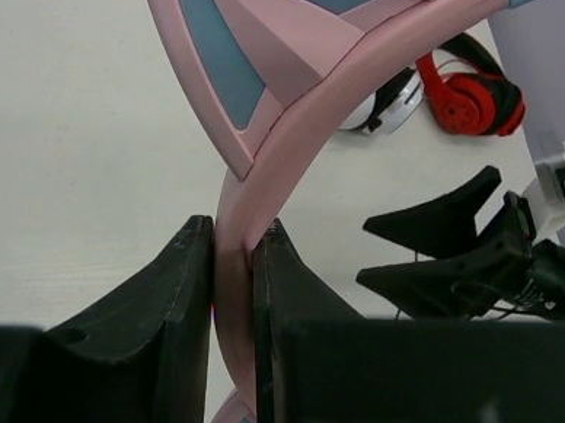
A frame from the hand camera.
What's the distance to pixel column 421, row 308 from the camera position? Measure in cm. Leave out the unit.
44.4
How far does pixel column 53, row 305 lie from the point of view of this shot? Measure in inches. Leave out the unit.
19.9
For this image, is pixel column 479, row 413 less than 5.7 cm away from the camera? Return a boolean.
true
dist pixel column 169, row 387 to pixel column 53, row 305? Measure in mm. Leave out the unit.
477
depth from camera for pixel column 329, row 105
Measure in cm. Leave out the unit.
11.1
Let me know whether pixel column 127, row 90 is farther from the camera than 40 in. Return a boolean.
false
